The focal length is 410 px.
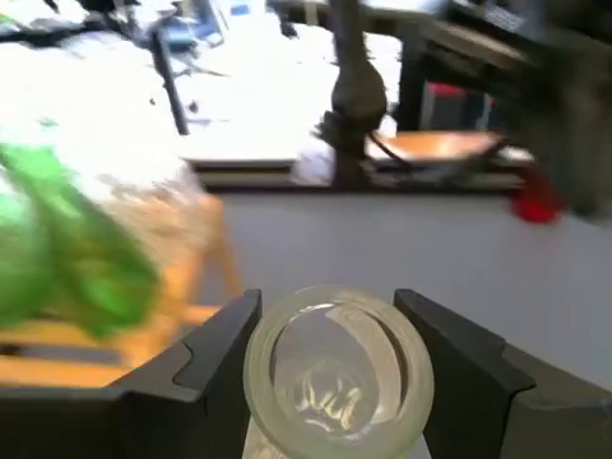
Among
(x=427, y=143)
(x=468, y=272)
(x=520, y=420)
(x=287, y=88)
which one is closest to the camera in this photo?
(x=520, y=420)

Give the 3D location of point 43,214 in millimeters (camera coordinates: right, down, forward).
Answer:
(-132, -7, 200)

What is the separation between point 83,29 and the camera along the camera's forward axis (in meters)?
1.68

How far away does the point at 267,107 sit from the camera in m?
2.66

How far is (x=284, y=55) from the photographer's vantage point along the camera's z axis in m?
3.19

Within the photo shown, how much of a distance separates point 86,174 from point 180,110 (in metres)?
2.17

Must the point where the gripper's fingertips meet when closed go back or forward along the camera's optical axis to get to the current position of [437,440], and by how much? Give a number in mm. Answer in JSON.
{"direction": "back", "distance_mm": 28}

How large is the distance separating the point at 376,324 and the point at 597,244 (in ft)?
1.79

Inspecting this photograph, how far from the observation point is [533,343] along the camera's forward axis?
1.368 ft

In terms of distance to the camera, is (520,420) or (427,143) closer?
(520,420)

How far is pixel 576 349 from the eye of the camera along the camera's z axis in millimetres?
409

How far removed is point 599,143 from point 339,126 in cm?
38.1

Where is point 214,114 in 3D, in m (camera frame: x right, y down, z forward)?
(-0.594, -0.747, 2.656)

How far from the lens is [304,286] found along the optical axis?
1.603ft

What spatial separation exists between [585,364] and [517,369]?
0.42 metres

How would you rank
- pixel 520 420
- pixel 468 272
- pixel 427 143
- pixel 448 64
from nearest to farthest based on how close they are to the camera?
pixel 520 420 < pixel 448 64 < pixel 468 272 < pixel 427 143

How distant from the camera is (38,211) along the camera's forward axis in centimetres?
20.1

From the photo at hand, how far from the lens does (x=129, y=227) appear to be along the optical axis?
25.1 cm

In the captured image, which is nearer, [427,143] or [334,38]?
[334,38]

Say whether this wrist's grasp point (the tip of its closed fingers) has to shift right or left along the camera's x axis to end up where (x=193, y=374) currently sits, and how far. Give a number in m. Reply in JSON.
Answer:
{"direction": "left", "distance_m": 0.022}

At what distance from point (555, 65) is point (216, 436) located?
0.685ft

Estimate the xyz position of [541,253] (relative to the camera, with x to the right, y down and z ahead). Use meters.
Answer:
(0.283, 0.029, 0.507)

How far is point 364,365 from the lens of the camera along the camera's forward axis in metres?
0.08

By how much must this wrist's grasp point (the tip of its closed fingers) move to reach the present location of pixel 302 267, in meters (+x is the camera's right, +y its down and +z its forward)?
(-0.010, 0.026, 0.402)

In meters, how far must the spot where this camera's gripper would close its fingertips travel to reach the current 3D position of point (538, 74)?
0.16

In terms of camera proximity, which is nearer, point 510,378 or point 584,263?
point 510,378

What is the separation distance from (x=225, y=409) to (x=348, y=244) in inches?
18.76
